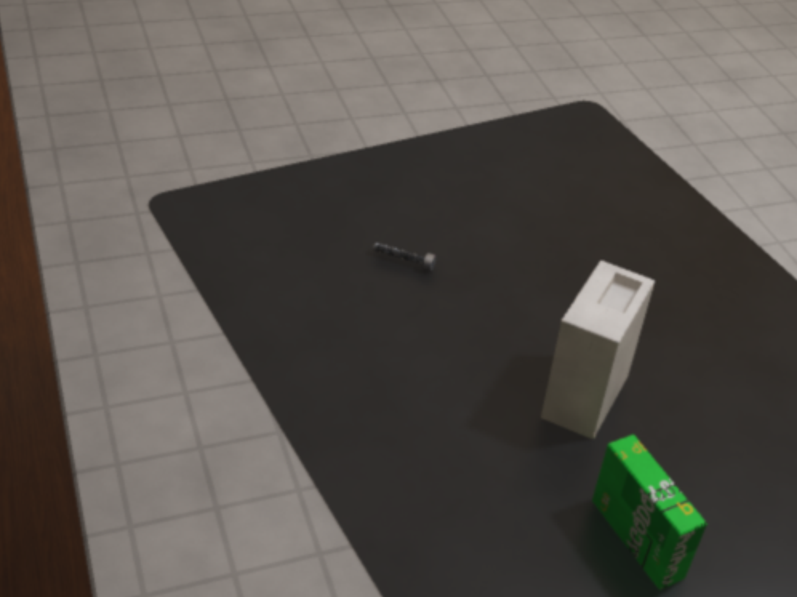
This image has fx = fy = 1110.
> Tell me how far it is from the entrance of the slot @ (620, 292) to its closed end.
About 0.7 centimetres.
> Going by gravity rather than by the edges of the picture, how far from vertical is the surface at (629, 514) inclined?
About 0°.
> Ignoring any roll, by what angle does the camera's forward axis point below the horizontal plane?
About 41°.
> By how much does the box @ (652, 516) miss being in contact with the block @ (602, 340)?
About 3.9 centimetres.
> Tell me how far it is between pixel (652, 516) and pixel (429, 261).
About 25.3 centimetres.
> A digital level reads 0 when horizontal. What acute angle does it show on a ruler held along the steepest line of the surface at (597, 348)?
About 90°.
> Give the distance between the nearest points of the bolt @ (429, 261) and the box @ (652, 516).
About 20.5 centimetres.
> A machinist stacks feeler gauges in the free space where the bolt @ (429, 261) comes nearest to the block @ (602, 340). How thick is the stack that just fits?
About 11.6 centimetres.
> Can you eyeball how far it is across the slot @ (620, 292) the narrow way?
About 1.7 centimetres.
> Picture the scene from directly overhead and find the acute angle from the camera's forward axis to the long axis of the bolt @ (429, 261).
About 72°.
